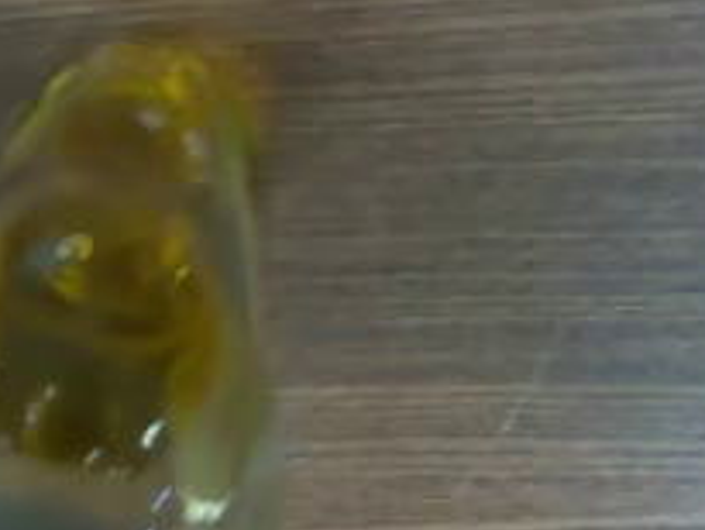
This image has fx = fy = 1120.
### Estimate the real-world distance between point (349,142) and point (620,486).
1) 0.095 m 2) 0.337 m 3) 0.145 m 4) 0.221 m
1)

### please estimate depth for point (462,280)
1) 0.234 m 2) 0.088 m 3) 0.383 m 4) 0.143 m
1)

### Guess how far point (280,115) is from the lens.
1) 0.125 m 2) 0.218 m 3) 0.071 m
2)

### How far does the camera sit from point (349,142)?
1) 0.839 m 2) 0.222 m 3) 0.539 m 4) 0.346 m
2)

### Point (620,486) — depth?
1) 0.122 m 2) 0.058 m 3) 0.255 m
3)

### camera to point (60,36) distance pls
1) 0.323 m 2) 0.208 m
2)

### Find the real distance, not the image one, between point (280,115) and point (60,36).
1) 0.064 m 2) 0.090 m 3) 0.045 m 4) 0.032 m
3)

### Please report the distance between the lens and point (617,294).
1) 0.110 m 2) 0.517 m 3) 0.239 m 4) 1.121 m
3)

